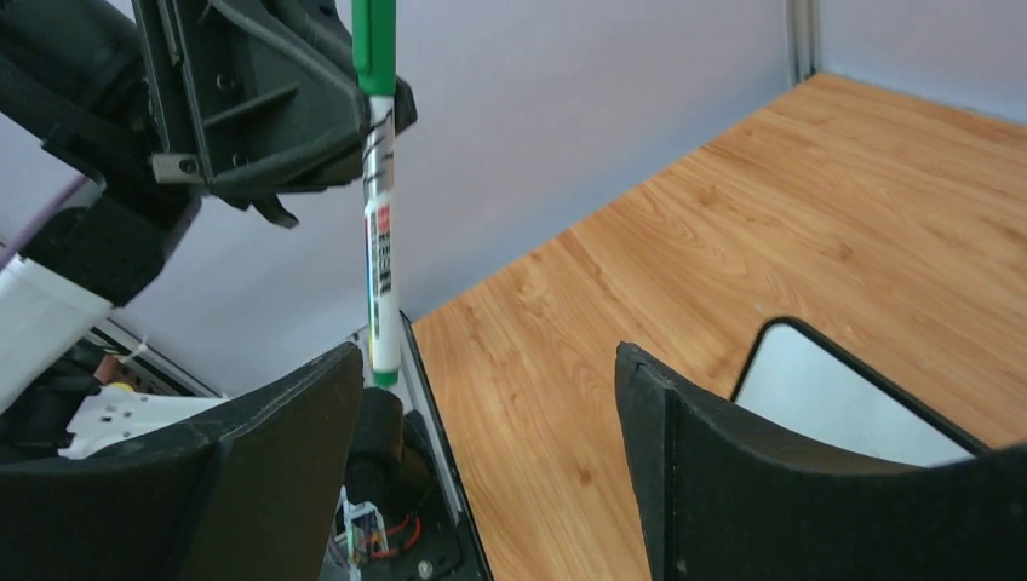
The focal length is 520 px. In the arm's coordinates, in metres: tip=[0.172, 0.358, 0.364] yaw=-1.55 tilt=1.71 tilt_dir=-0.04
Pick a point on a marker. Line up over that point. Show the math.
Marker: at (379, 160)
Spot straight below the gripper: below the picture
Offset right in the picture ≈ -0.018 m
Offset up in the picture ≈ 0.046 m
Picture right, in the arm's axes = (cos(yaw), sin(yaw)) = (cos(-1.55), sin(-1.55)) = (0.021, -1.000)
Picture up, in the arm's axes = (-sin(yaw), cos(yaw)) = (1.000, 0.021)
Move = offset right * picture right + offset up * picture up = -0.018 * (0.021, -1.000) + 0.046 * (1.000, 0.021) = (0.046, 0.019) m
Target = tip + move = (0.172, 0.358) + (0.046, 0.019) = (0.218, 0.377) m
Distance to move = sqrt(0.046^2 + 0.019^2) = 0.050 m
Lined up before moving (within 0.02 m)? 0.050 >= 0.02, so no
